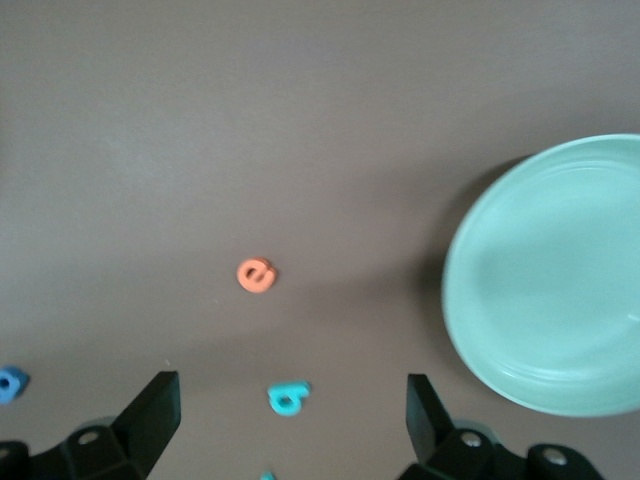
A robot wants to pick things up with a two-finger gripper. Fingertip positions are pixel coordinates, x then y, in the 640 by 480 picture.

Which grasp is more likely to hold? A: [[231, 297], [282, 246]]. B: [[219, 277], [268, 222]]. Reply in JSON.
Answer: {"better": "A", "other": "slips"}

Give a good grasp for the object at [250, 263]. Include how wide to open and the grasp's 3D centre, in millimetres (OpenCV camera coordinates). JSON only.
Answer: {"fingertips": [[231, 254], [282, 291]], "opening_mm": 48, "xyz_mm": [-50, 24, 294]}

